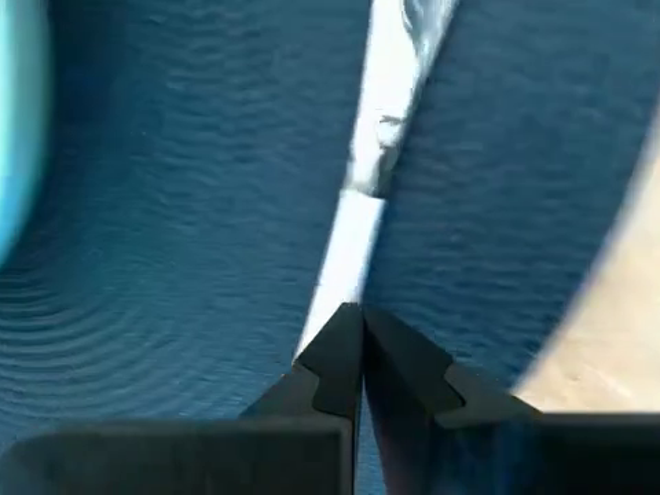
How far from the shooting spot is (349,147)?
0.345 feet

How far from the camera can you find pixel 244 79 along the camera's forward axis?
0.367ft

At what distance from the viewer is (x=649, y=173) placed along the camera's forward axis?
0.095 metres

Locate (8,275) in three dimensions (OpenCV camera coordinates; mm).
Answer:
(-112, 10, 152)

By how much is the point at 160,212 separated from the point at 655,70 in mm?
124

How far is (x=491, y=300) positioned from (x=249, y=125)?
74 mm

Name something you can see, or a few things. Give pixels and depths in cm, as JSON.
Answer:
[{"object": "utensil", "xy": [366, 206], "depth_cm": 10.7}]

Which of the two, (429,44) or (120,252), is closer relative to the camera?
(429,44)

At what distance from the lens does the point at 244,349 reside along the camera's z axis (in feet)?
0.423

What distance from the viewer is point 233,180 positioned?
4.68 inches

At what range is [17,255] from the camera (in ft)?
0.487

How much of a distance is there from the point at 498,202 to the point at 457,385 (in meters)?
0.052

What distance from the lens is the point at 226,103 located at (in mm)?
115

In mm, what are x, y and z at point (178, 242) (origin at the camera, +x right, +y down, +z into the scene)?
(-44, -1, 129)

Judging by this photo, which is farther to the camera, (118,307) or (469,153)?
(118,307)

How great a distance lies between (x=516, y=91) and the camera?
0.320ft

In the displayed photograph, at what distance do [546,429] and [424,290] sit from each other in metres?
0.076
